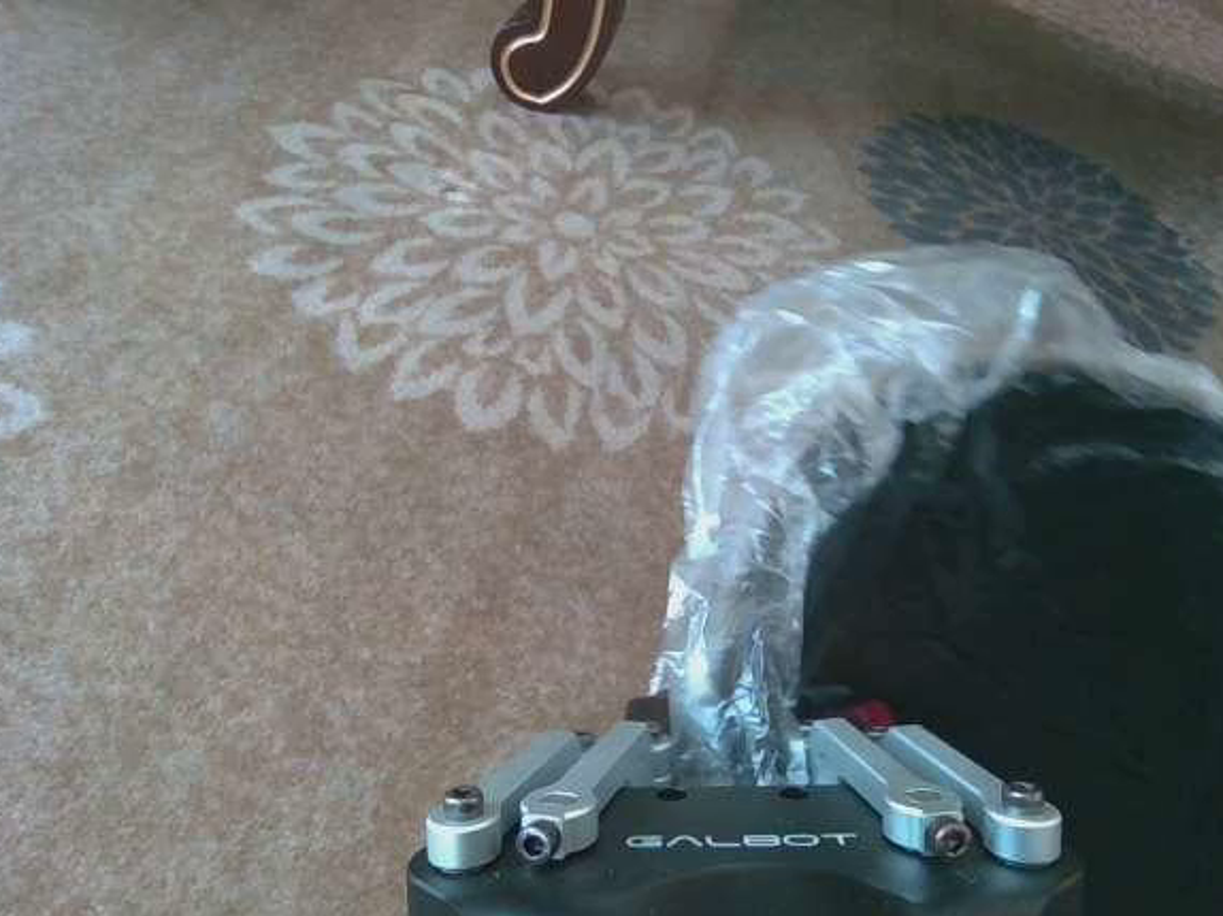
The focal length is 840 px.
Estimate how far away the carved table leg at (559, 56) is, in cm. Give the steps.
True size ≈ 9.6 cm
Opposite edges: (491, 56), (604, 56)
Apparent size = 604 − 491 = 113 px
Depth = focal length × true size / apparent size = 840 × 9.6 / 113 = 71.4 cm
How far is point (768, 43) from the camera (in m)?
0.903
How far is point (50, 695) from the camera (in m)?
0.370
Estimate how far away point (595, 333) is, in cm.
58.5
